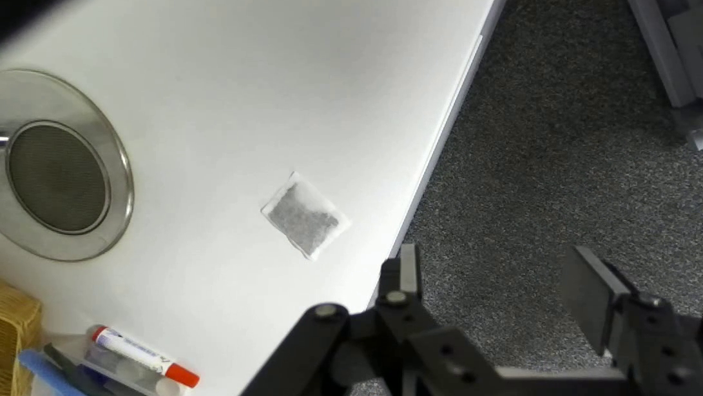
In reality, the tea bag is 77 mm wide.
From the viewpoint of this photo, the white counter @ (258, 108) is 468 mm away.
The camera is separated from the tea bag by 495 mm.
